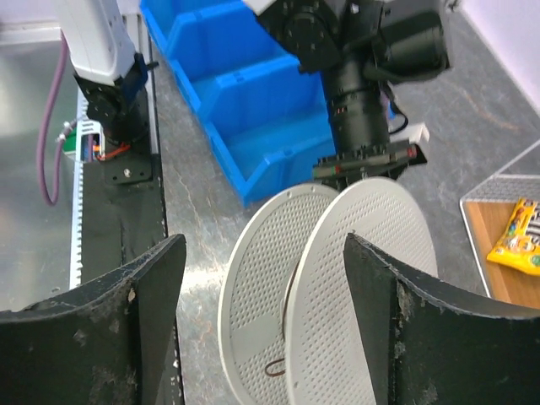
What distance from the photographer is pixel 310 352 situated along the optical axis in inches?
7.12

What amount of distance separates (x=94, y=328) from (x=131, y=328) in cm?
2.1

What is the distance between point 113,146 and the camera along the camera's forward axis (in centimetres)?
51.7

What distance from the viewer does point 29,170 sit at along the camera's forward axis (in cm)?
50.6

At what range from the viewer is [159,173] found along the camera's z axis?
51.7 cm

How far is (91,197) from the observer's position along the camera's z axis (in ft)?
1.60

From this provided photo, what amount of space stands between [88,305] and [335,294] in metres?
0.15

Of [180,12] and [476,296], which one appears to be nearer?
[476,296]

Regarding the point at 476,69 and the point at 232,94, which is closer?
the point at 232,94

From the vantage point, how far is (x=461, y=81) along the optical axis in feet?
2.15

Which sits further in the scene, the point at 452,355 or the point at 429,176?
the point at 429,176

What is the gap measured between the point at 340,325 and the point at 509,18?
2.672ft

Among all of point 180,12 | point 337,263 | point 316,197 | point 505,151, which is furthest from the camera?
point 180,12

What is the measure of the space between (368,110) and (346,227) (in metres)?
0.16

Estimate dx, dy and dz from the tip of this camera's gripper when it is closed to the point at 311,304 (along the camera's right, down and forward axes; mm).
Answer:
(26, 38, 34)

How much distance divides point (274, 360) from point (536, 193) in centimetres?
49.2

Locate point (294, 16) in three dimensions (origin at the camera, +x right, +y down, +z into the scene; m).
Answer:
(0.021, -0.150, 0.264)

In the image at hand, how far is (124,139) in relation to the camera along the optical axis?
1.667ft

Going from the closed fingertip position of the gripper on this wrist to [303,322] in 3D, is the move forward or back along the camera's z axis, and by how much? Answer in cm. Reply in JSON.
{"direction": "forward", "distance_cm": 2.9}

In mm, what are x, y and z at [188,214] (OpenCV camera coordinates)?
(-118, 17, 489)

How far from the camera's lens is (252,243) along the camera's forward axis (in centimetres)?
23.4

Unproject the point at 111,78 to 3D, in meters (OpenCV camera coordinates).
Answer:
(-0.188, -0.149, 0.393)

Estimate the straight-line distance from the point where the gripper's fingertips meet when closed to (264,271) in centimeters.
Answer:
9.5

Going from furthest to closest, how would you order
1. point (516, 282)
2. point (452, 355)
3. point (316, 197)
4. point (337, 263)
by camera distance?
point (516, 282) > point (316, 197) > point (337, 263) > point (452, 355)

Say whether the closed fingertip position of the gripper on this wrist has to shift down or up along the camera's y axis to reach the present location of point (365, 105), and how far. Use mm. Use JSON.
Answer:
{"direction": "up", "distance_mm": 111}

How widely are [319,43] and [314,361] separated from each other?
0.24m

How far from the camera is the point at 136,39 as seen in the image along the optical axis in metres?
0.65
